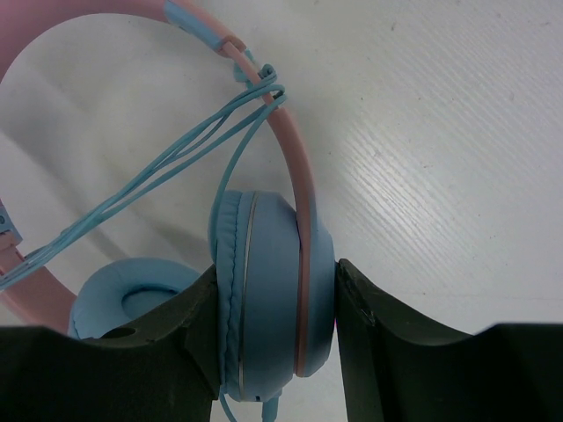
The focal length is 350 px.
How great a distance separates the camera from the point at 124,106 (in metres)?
0.250

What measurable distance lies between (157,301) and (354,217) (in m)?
0.144

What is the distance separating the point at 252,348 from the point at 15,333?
0.283 feet

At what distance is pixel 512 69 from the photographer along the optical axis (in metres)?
0.218

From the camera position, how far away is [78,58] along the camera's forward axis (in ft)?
0.807

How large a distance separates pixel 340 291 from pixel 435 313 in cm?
17.6

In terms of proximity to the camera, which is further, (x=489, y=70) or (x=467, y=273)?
(x=467, y=273)

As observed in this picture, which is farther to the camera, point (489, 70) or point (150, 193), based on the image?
point (150, 193)

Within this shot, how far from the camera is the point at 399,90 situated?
0.228 metres

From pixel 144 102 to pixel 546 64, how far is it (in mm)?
266

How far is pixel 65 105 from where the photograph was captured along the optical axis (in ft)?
0.838

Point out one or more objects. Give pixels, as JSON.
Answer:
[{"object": "pink headband", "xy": [298, 168]}, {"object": "thin blue cable", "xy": [164, 176]}]

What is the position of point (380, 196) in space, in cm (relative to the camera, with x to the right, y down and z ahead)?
(6.8, -1.2, 24.5)

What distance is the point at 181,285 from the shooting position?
183 millimetres

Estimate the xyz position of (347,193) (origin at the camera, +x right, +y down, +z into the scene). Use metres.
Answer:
(0.045, -0.014, 0.248)

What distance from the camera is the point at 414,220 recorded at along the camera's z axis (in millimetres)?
246

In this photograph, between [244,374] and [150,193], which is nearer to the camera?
[244,374]

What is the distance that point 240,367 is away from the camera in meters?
0.113
